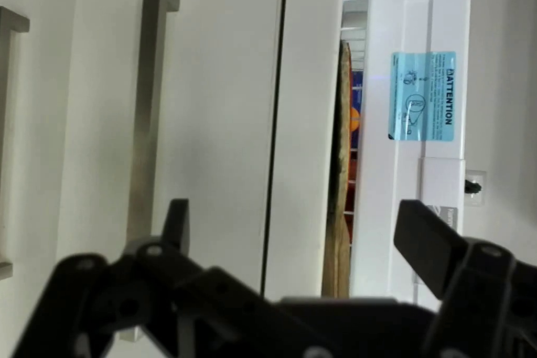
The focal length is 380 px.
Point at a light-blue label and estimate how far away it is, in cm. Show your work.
Pixel: (422, 94)
Opposite edges: (422, 140), (424, 53)
Span in the image = √((424 - 422)² + (140 - 53)²) = 87 px
Real span ≈ 9.4 cm
Distance from the camera = focal length × real span / span in the image = 380 × 9.4 / 87 = 41.1 cm
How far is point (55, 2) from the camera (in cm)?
34.8
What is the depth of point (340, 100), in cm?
27.6
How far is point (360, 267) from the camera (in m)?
0.41
